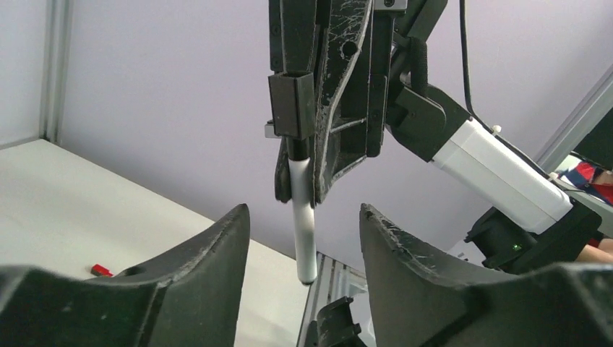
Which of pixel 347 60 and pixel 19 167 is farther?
pixel 19 167

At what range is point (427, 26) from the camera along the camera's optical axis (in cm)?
24.9

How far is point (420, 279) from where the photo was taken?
7.0 cm

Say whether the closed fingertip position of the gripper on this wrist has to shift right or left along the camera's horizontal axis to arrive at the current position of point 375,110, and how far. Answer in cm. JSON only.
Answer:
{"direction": "right", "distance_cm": 4.2}

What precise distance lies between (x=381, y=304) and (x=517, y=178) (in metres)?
0.281

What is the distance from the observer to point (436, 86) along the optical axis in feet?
1.989

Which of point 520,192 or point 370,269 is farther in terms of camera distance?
point 520,192

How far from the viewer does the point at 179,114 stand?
702 mm

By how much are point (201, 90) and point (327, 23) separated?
584 millimetres

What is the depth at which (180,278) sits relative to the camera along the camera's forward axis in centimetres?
6.8

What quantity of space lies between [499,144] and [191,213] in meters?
0.627

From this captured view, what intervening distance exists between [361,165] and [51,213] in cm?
60.5

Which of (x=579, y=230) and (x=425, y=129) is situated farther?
(x=579, y=230)

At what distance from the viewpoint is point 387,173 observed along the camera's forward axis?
0.685 metres

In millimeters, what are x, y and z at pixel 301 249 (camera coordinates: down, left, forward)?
(35, 3, 143)

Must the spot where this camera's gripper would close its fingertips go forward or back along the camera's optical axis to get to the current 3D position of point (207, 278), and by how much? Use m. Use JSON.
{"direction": "back", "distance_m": 0.065}

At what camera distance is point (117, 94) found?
0.704m

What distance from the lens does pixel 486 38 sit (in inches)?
22.04

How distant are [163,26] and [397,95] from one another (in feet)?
1.916

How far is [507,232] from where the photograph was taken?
370 millimetres

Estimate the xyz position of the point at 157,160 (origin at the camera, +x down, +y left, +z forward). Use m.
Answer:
(-0.034, 0.365, 0.752)

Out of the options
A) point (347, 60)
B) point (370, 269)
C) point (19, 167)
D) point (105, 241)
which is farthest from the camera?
point (19, 167)

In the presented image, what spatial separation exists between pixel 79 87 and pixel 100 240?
0.389 metres

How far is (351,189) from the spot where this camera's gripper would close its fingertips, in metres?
0.572

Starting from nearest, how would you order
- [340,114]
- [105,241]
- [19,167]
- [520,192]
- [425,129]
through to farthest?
[340,114] < [425,129] < [520,192] < [105,241] < [19,167]

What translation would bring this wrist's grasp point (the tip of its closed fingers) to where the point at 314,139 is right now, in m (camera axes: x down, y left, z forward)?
(-0.032, -0.004, -0.021)

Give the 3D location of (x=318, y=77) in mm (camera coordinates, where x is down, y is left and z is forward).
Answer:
(-46, -5, 148)
